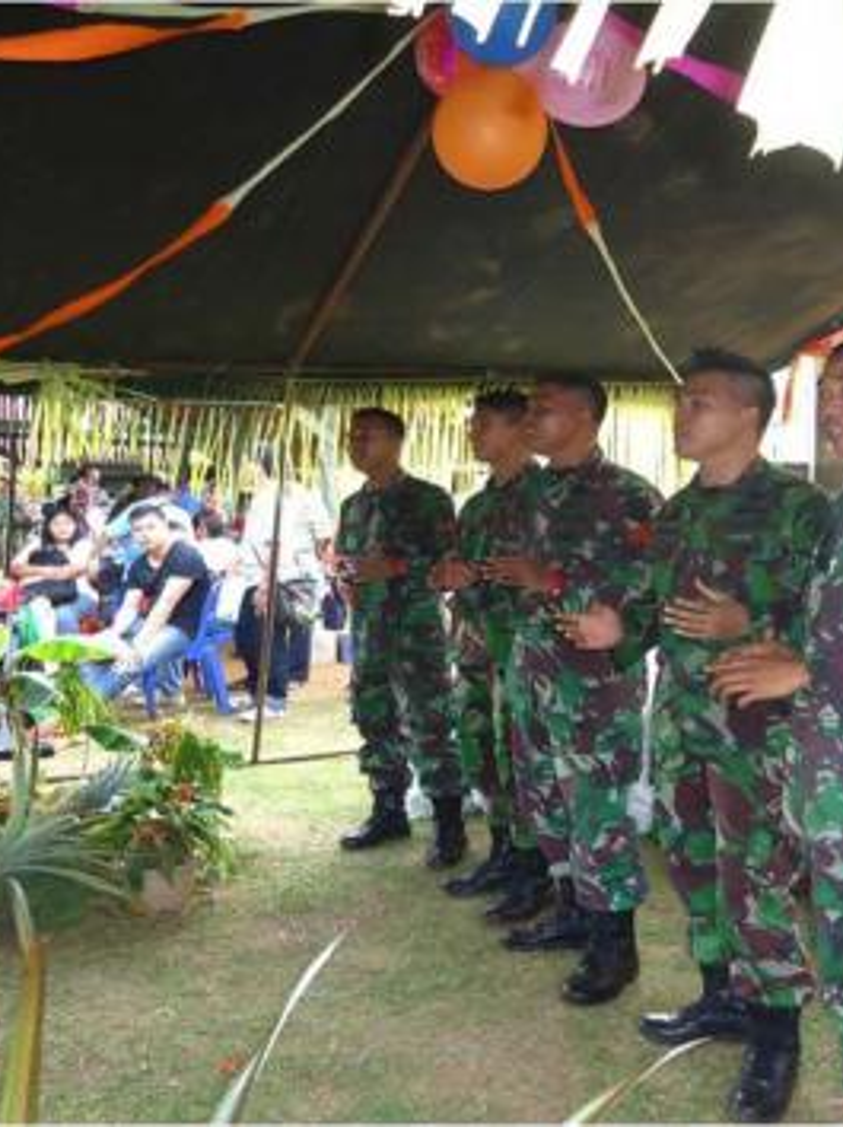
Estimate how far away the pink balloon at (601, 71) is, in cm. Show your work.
Endpoints: (533, 85), (639, 42)
True size ≈ 30.5 cm
Size in pixels = √((639 − 533)² + (85 − 42)²) = 114 px
Focal length ≈ 1170 px
Depth = focal length × true size ÷ size in pixels = 1170 × 30.5 ÷ 114 = 313.0 cm
